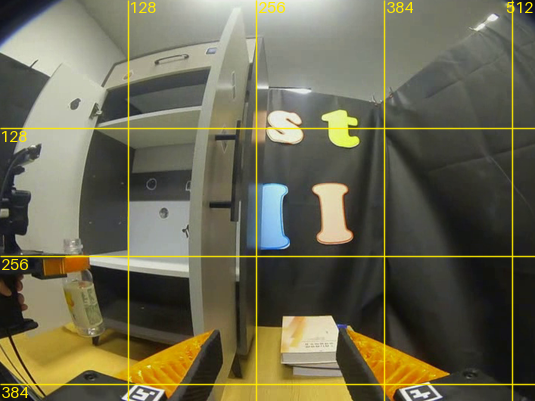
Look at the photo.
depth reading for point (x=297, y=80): 139.4 centimeters
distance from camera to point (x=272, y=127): 113.6 centimeters
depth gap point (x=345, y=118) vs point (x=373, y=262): 19.0 centimeters
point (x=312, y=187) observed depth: 107.7 centimeters
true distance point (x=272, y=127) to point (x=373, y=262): 87.9 centimeters
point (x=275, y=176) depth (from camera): 107.6 centimeters
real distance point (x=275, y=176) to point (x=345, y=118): 56.3 centimeters
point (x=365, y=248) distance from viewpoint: 103.0 centimeters
